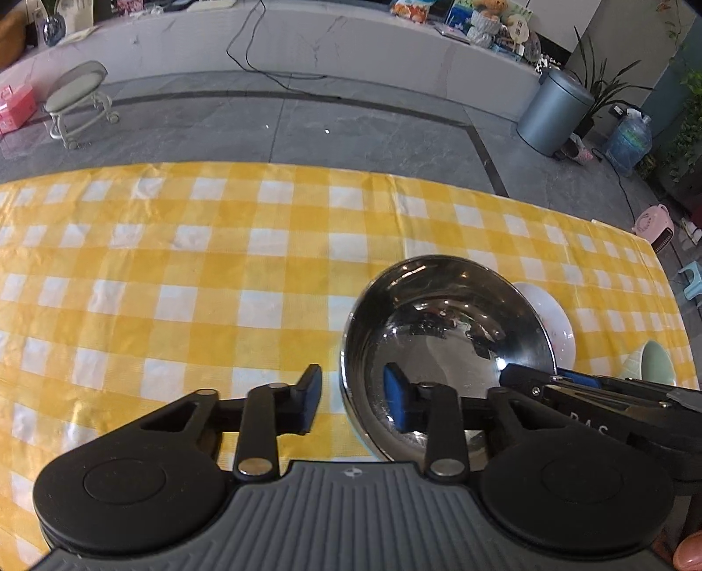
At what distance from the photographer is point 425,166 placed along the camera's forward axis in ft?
3.270

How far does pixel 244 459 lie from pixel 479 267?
6.45 inches

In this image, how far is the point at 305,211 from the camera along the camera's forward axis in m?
0.272

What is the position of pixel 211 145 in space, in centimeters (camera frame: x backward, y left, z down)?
(-86.4, 42.9, -45.2)

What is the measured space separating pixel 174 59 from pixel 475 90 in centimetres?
136.4

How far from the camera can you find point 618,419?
91 mm

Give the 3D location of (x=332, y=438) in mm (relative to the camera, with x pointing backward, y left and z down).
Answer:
(-192, 12, 91)

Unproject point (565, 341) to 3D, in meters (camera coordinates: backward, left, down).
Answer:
(-0.251, -0.195, 0.044)

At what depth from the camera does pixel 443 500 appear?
1.97 inches

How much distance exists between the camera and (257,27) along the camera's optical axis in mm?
941

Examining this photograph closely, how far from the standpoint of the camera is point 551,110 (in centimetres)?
110.0

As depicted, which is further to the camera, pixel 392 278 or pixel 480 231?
pixel 480 231

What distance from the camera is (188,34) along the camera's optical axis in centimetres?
90.1

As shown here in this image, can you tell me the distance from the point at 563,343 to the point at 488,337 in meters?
0.126

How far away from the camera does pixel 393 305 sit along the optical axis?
0.180 metres

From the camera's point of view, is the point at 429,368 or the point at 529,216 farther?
the point at 529,216

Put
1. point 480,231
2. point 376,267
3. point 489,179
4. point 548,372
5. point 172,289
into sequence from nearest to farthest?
point 548,372
point 172,289
point 376,267
point 480,231
point 489,179

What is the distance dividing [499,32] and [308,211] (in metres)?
1.567

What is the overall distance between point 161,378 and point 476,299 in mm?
208

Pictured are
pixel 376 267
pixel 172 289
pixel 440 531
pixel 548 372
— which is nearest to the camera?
pixel 440 531

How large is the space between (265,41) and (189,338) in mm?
1348

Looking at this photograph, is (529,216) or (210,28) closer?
(529,216)

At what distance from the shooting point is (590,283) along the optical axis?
31.3cm
